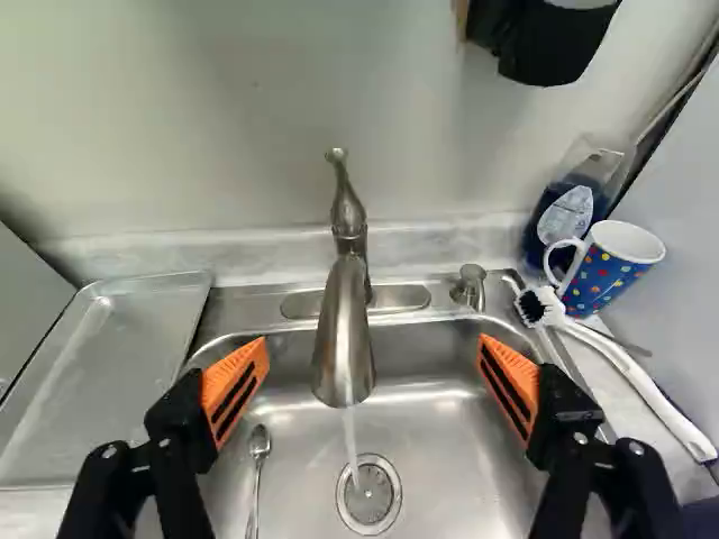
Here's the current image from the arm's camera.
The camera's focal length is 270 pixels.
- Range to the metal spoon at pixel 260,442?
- 49 cm
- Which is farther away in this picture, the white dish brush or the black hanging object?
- the white dish brush
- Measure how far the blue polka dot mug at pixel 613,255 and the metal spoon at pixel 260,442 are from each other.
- 62 cm
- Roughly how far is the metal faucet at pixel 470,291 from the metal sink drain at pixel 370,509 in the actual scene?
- 40 cm
